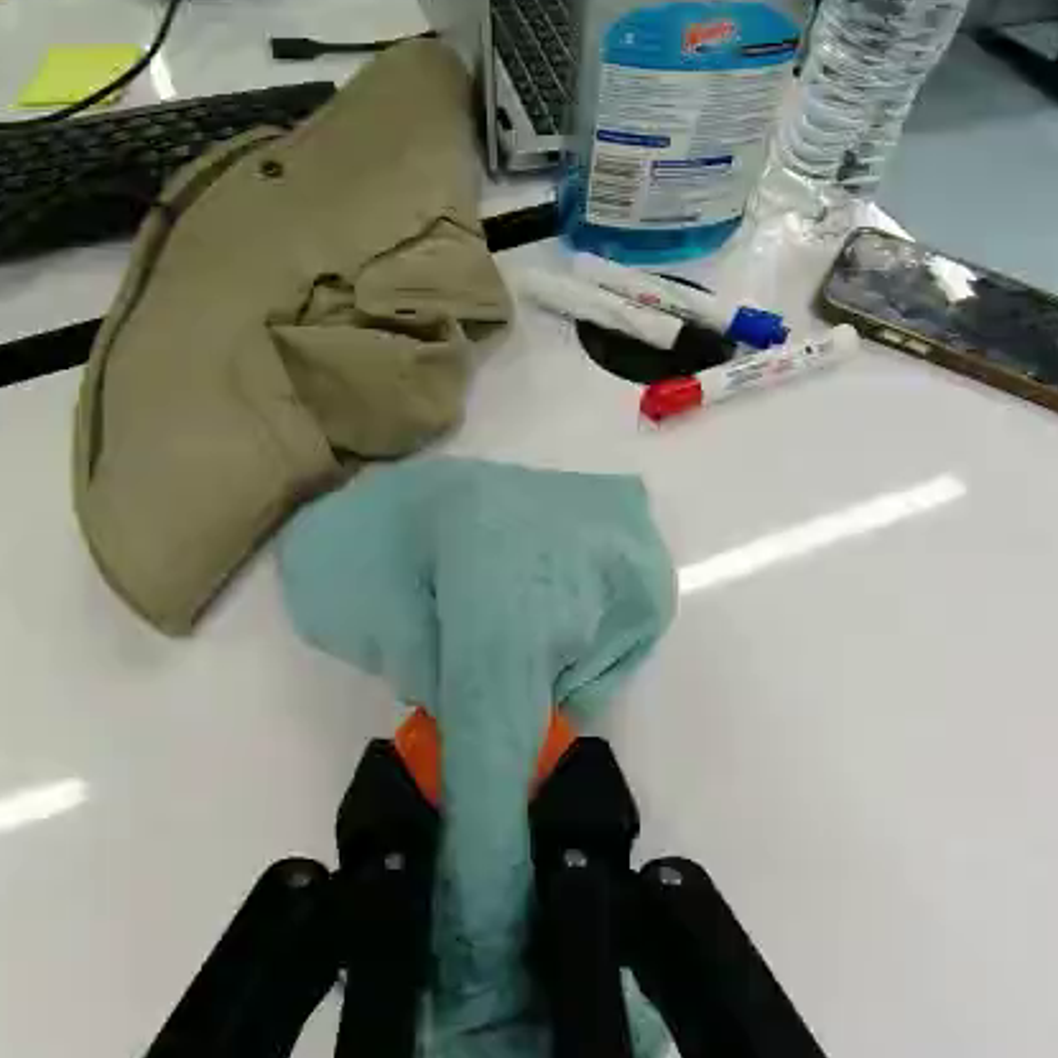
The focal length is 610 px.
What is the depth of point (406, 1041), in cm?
9.6
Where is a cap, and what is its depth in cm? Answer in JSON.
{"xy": [291, 314], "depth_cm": 29.7}
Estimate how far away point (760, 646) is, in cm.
25.8
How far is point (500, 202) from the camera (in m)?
0.385
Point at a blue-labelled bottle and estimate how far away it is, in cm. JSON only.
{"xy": [681, 136], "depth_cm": 30.1}
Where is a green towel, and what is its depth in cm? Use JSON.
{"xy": [508, 582], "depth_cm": 13.6}
